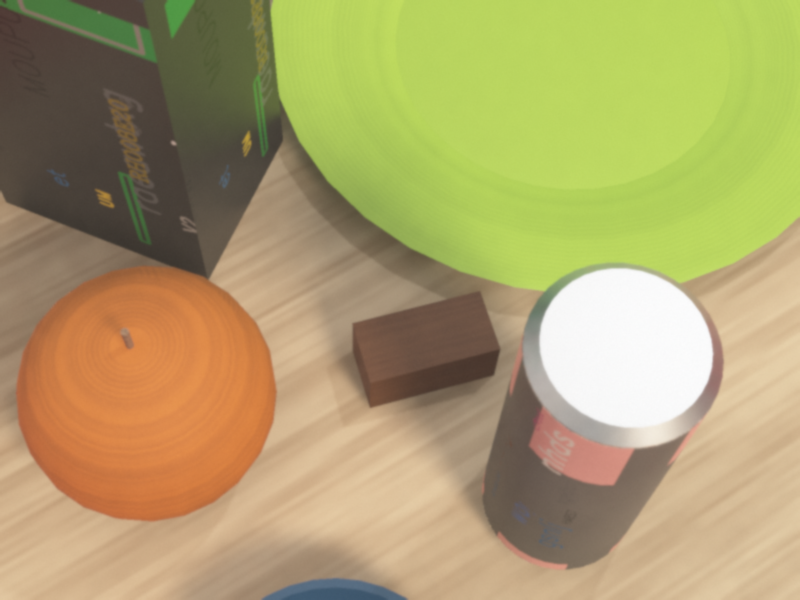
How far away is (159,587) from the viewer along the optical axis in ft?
1.45

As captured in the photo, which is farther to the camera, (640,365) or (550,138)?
(550,138)

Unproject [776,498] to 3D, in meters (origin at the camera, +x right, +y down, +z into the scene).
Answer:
(0.133, 0.070, 0.462)

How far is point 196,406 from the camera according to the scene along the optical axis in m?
0.40

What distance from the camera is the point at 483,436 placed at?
1.540 ft

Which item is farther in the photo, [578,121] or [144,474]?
[578,121]

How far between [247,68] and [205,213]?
53 mm

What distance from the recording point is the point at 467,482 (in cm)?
46.2

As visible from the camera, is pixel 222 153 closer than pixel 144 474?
No

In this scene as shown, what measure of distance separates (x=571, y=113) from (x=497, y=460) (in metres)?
0.18

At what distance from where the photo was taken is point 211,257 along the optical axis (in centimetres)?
48.5

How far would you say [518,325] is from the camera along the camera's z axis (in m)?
0.49

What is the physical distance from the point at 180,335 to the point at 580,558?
5.94 inches

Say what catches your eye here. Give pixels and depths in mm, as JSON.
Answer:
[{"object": "block", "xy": [425, 349], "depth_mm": 457}]

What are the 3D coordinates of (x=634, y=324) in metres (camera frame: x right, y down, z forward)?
(0.061, 0.006, 0.342)

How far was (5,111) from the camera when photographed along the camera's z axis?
0.43 m

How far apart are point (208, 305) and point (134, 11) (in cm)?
10.2

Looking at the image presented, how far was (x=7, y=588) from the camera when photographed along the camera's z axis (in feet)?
1.45
